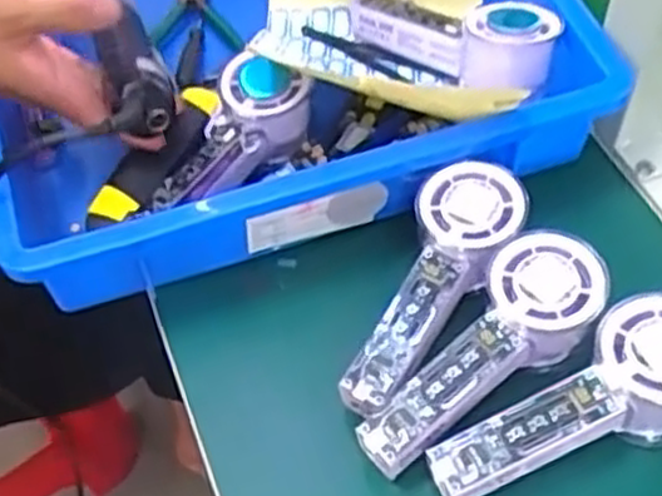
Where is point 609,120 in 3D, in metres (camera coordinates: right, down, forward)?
(0.172, -0.079, 0.576)

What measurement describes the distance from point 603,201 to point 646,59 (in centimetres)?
9.5

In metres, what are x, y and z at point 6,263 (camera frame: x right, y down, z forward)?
(-0.173, 0.008, 0.472)

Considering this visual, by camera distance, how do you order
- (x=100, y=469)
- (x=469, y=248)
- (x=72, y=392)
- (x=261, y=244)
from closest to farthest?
1. (x=469, y=248)
2. (x=261, y=244)
3. (x=72, y=392)
4. (x=100, y=469)

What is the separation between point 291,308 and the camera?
1.768ft

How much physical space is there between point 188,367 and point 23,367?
32.2 cm

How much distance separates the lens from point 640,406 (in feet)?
1.45

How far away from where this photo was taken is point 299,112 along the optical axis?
55.3 centimetres

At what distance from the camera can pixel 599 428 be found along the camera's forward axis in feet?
1.48

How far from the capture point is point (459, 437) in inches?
17.65

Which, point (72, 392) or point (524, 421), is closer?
point (524, 421)

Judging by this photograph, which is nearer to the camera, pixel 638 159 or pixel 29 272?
pixel 29 272

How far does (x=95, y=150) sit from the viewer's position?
0.59m

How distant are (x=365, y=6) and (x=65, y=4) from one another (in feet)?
0.71

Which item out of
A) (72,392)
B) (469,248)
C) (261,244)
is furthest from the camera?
(72,392)

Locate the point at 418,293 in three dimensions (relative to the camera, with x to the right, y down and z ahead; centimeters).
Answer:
(4.6, 2.4, 48.9)

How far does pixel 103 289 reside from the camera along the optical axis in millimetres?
520

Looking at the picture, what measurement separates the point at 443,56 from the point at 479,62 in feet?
0.15

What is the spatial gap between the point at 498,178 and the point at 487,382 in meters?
0.11

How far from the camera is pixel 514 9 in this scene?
0.57 m

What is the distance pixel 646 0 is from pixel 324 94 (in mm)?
189

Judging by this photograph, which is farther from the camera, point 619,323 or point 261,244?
point 261,244

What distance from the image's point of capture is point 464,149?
1.675 ft
